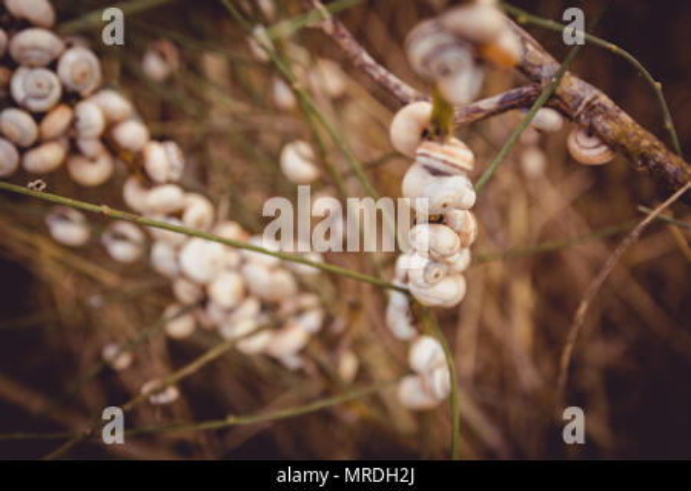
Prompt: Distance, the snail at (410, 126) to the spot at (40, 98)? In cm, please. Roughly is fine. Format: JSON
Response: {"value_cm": 10}

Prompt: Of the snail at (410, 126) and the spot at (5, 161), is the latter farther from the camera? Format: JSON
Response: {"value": true}

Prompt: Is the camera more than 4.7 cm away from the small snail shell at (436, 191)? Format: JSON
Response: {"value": true}

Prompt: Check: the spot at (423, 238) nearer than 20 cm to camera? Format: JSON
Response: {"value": true}

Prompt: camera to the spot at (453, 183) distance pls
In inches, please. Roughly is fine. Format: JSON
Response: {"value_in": 4}

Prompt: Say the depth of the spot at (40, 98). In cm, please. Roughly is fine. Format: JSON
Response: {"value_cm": 15}

